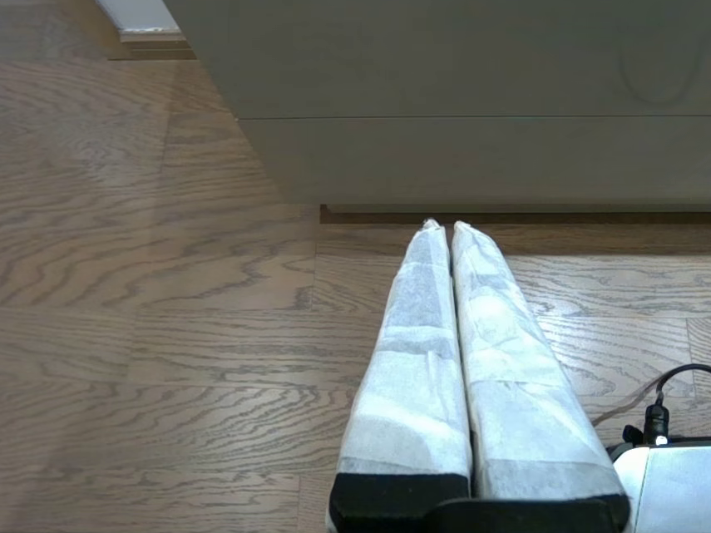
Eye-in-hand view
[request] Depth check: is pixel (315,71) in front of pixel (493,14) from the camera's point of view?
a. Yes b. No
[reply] b.
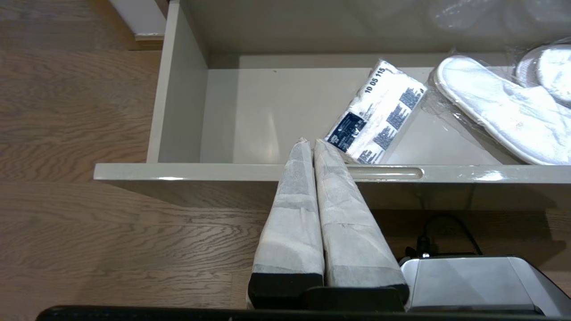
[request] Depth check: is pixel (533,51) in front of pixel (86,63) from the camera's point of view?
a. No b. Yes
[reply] b.
